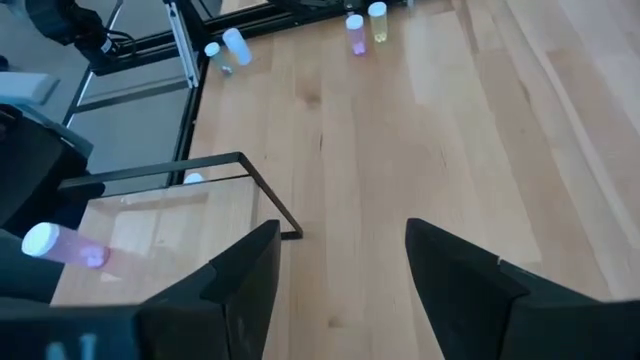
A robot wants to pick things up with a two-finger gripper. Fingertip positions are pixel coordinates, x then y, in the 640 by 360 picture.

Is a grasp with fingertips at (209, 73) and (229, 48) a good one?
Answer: No

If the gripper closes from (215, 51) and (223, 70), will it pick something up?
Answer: Yes

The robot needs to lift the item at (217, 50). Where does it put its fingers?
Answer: [[210, 65], [230, 58]]

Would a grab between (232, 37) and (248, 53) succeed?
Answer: Yes

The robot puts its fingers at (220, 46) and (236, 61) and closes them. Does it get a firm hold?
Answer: No

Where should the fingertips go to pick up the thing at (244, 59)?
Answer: [[232, 57], [248, 38]]

